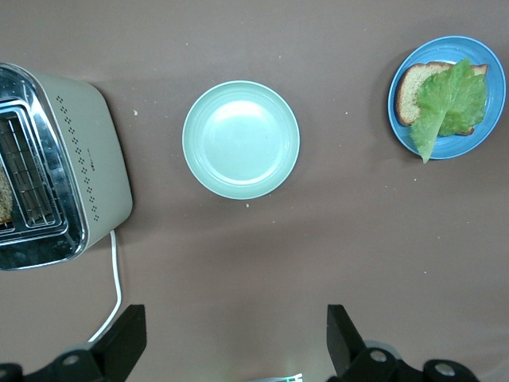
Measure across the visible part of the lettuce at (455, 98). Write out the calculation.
True span ≈ 14.5 cm
Edge pixels: (410, 132), (484, 77)
Span in pixels = √((484 − 410)² + (132 − 77)²) = 92 px
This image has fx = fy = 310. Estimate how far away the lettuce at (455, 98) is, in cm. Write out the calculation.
Distance from the camera = focal length × true span / span in pixels = 310 × 14.5 / 92 = 48.9 cm
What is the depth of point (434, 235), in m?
0.59
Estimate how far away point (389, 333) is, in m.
0.64
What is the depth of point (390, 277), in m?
0.61
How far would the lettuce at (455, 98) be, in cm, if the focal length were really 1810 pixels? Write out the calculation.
Distance from the camera = focal length × true span / span in pixels = 1810 × 14.5 / 92 = 285.3 cm
